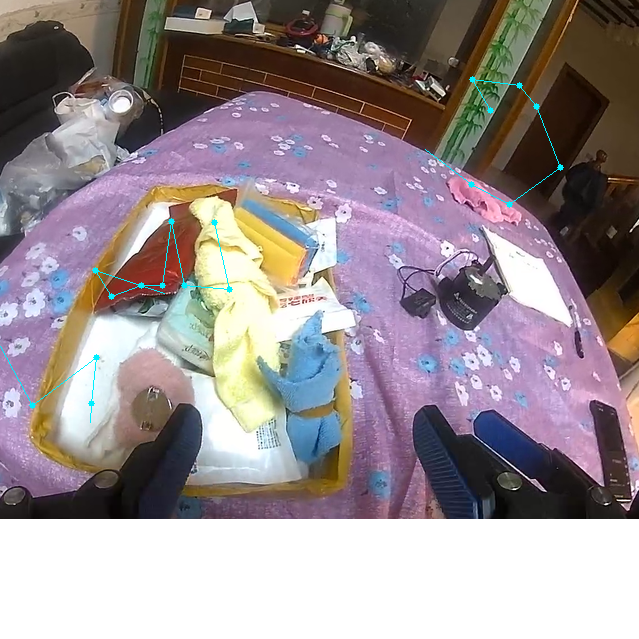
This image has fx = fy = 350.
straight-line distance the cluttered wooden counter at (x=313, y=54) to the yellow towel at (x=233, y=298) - 129.2 cm.
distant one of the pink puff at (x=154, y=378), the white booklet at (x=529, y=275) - The white booklet.
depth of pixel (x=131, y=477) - 6.3 cm.
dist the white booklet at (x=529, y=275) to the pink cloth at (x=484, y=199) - 23.1 cm.
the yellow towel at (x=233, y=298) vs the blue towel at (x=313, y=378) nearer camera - The blue towel.
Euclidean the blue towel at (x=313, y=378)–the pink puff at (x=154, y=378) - 8.6 cm.
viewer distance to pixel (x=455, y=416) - 28.4 cm.
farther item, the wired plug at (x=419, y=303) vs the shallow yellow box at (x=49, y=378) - The wired plug.
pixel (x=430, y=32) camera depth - 119.6 cm.
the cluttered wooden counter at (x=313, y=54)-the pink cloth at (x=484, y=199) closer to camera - The pink cloth.
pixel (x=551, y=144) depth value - 384.2 cm.
